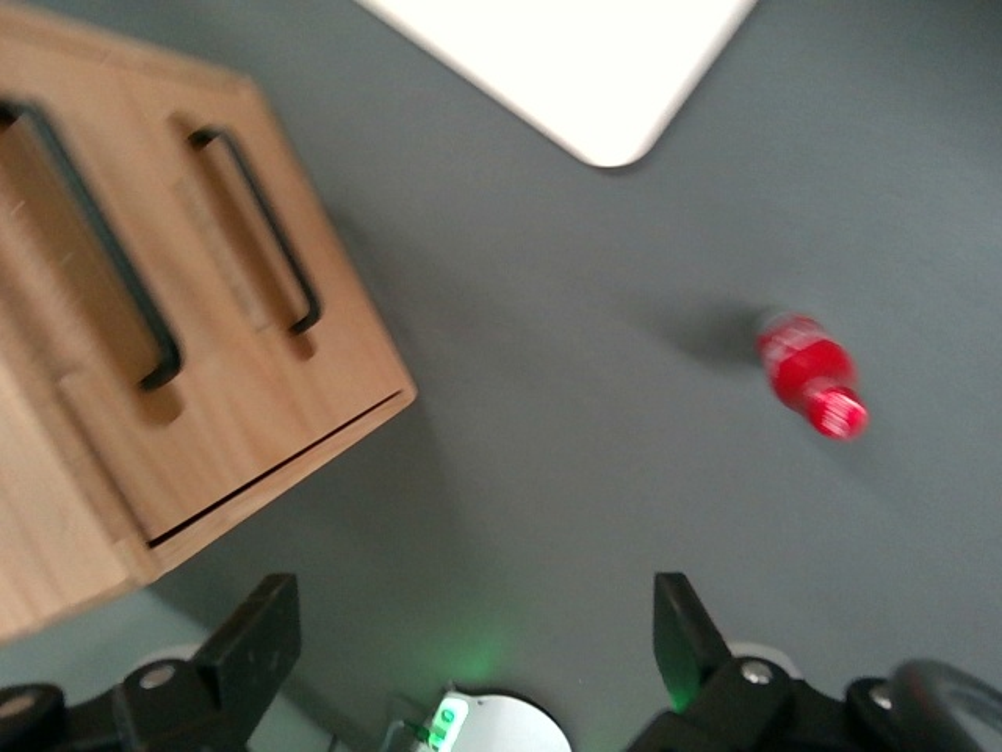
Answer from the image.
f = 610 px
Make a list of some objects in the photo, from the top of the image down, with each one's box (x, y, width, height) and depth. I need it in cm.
- white rectangular board: [355, 0, 401, 166], 48.2 cm
- wooden cabinet: [0, 5, 415, 634], 38.3 cm
- red plastic bottle: [756, 313, 113, 127], 38.5 cm

